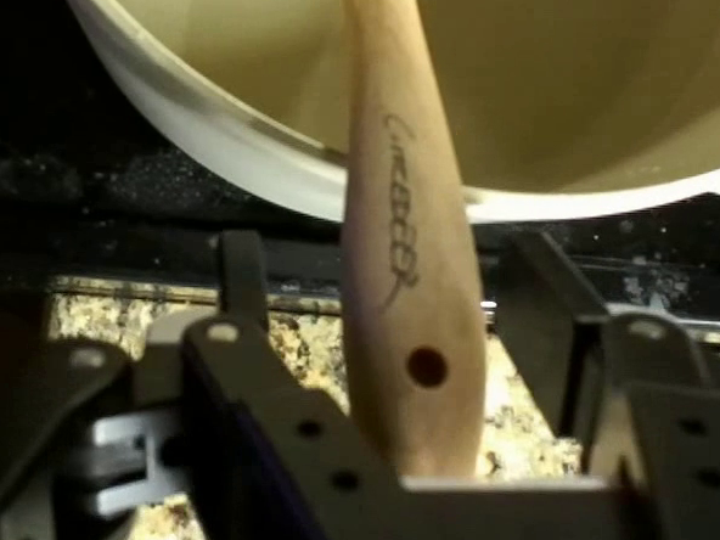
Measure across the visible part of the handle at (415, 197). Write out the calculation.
Physical size ≈ 2.1 cm
Edges: (346, 200), (462, 195)
Size in pixels = √((462 - 346)² + (200 - 195)²) = 116 px
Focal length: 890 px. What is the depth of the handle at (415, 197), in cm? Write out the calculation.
Distance from the camera = focal length · physical size / size in pixels = 890 · 2.1 / 116 = 16.1 cm
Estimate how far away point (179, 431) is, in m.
0.118
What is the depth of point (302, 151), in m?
0.181
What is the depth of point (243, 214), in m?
0.292
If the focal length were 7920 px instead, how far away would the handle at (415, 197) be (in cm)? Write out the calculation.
Distance from the camera = focal length · physical size / size in pixels = 7920 · 2.1 / 116 = 143.4 cm
